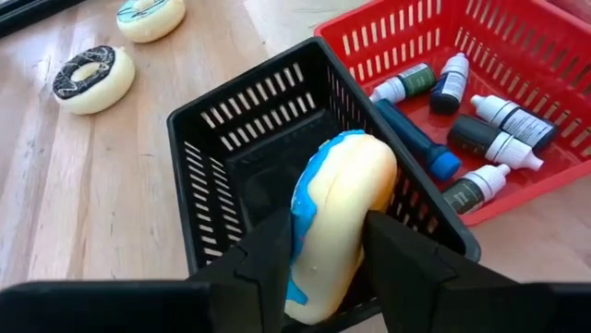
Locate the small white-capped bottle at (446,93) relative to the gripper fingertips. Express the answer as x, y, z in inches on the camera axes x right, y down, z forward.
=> (3.4, -2.6, 3.3)
